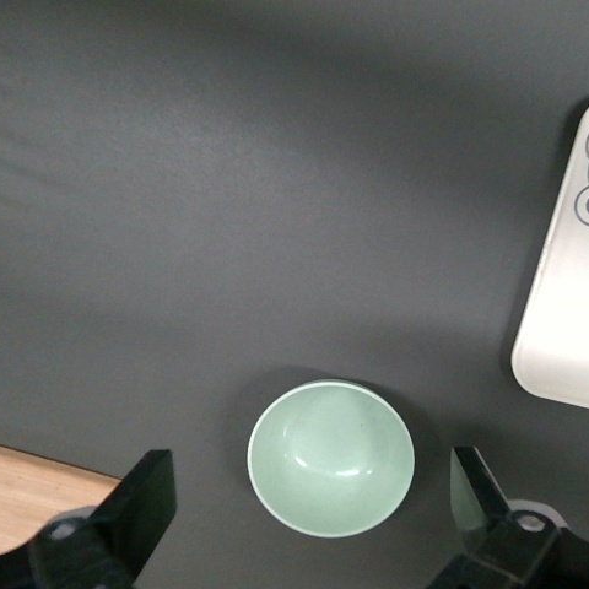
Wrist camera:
depth from camera for the green bowl at 330,458
(in cm)
Answer:
Approx. 42.5 cm.
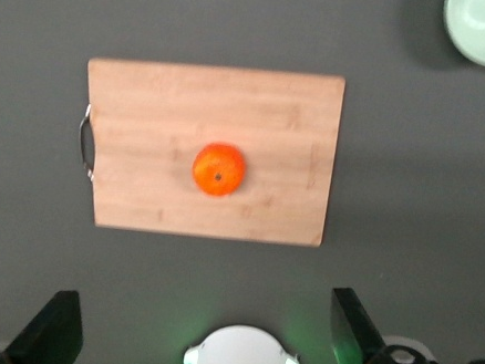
depth from camera for the orange at 219,169
(in cm)
Answer:
Approx. 52.9 cm.
